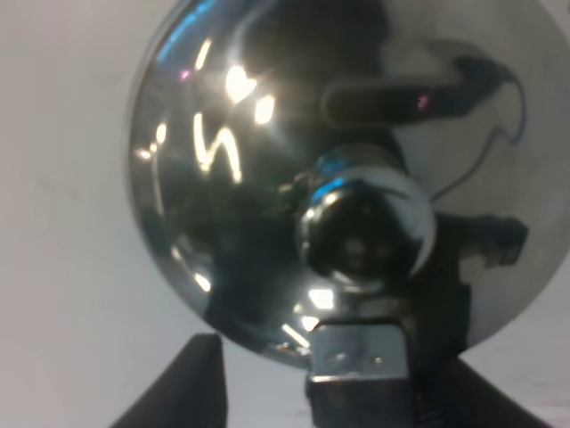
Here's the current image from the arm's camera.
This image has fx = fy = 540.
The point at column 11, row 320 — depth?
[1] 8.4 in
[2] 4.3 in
1
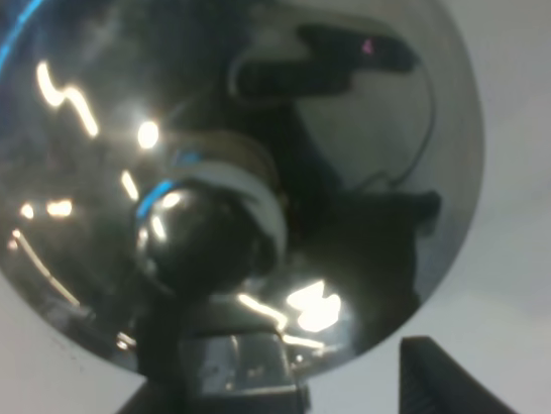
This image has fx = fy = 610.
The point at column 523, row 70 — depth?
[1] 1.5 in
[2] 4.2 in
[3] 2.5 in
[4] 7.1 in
4
